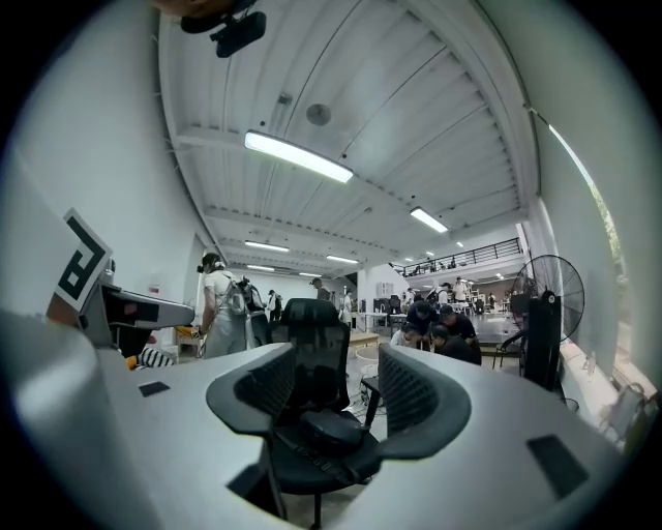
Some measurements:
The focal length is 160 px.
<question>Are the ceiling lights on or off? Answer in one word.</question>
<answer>On</answer>
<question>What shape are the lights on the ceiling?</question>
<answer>Long, narrow rectangles</answer>
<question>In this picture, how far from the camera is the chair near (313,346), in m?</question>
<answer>~0.93 m</answer>
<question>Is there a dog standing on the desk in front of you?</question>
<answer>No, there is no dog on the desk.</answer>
